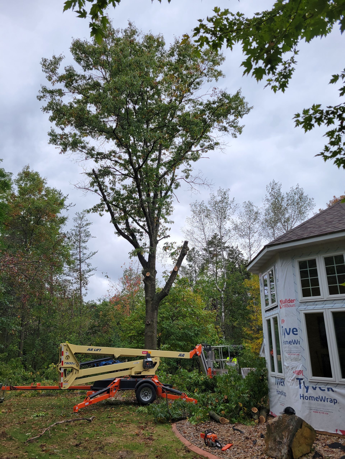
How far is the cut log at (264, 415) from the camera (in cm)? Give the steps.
Opposite edges: (265, 407), (261, 422)
Real span: about 37.5 cm
Span in pixels = sqrt((265 - 261)^2 + (422 - 407)^2) = 16 px
Focal length: about 320 px
Distance = focal length * real span / span in pixels = 320 * 37.5 / 16 = 750.0 cm
